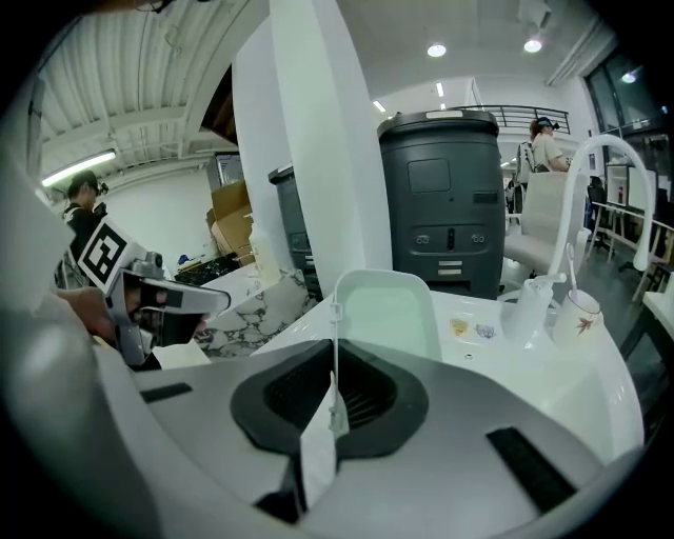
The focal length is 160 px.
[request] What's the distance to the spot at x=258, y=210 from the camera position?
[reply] 1123 mm
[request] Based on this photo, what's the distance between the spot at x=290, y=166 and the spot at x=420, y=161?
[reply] 670 mm
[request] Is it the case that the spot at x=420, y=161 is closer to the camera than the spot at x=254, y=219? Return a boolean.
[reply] true
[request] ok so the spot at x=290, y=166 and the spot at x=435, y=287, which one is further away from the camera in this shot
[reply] the spot at x=290, y=166
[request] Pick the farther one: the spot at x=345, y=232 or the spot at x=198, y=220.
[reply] the spot at x=198, y=220
